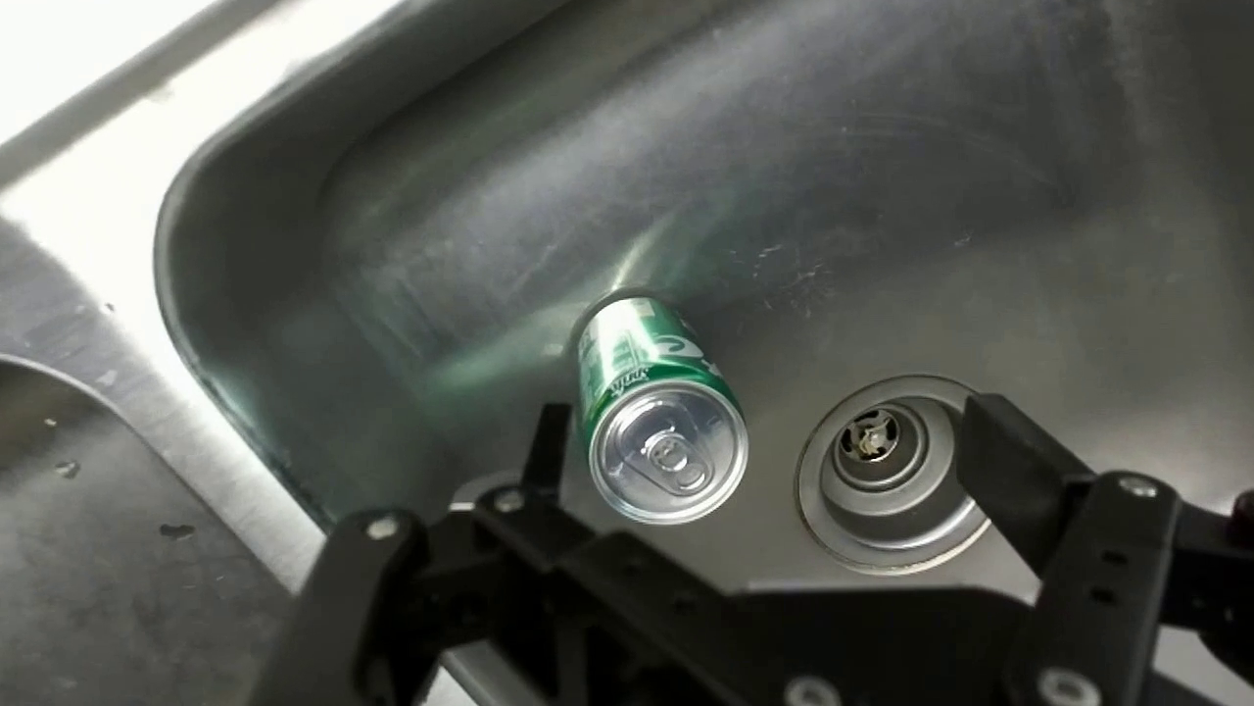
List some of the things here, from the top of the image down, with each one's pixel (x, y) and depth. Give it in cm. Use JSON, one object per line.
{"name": "green soda can", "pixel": [666, 435], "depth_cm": 24.2}
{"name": "metal sink drain", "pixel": [878, 487], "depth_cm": 40.7}

